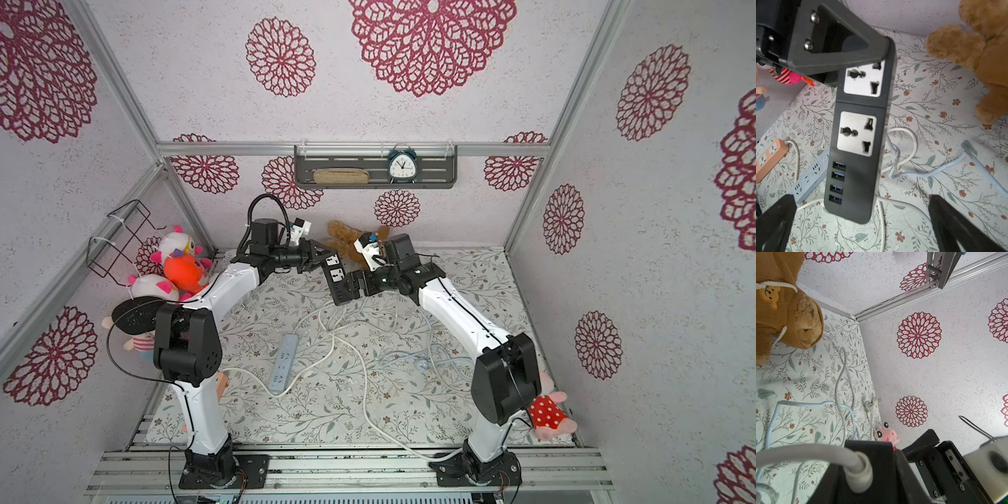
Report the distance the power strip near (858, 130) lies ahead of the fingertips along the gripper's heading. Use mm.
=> 52 mm
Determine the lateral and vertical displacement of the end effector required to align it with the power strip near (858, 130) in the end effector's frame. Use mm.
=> 4 mm to the left, then 24 mm up
